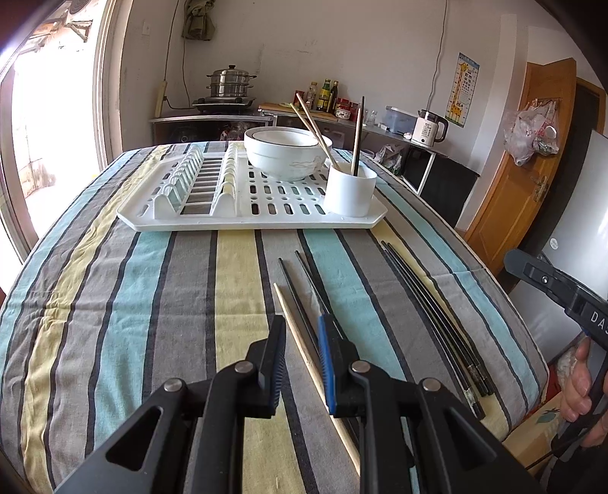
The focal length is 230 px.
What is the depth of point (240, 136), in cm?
115.3
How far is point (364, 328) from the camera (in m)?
0.196
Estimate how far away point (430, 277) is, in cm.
26.8
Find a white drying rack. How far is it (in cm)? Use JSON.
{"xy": [195, 191], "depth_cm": 32.2}
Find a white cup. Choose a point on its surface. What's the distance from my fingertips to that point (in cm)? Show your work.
Where the fingertips would meet: pixel (299, 322), depth ≈ 13.1 cm
White cup: pixel (349, 194), depth ≈ 29.4 cm
Forward = object depth - fingertip depth = 29.4 - 13.1 = 16.3 cm
Right of the fingertips ≈ 6.5 cm
Down from the fingertips ≈ -12.2 cm
Total distance = √(forward² + right² + down²) = √(16.3² + 6.5² + (-12.2)²) = 21.4 cm
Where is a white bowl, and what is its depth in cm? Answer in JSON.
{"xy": [285, 153], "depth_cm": 32.0}
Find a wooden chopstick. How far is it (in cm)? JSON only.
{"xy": [307, 357], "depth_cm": 16.6}
